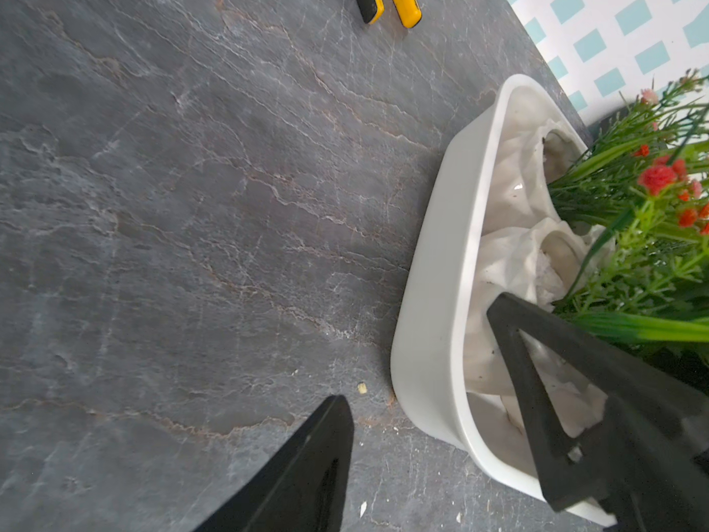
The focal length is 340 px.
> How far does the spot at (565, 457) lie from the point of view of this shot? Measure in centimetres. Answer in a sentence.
The spot at (565, 457) is at a depth of 12.3 cm.
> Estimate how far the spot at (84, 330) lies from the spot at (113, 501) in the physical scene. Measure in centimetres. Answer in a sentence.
Going straight from the spot at (113, 501) to the spot at (84, 330) covers 6.1 cm.
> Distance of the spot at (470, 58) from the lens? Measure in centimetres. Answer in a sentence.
The spot at (470, 58) is at a depth of 39.3 cm.
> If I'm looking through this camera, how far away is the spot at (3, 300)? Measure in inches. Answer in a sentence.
From the viewpoint of this photo, the spot at (3, 300) is 5.0 in away.
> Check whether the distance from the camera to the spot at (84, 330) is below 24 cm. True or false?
True.
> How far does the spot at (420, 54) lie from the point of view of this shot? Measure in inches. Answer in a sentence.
The spot at (420, 54) is at a depth of 13.0 in.
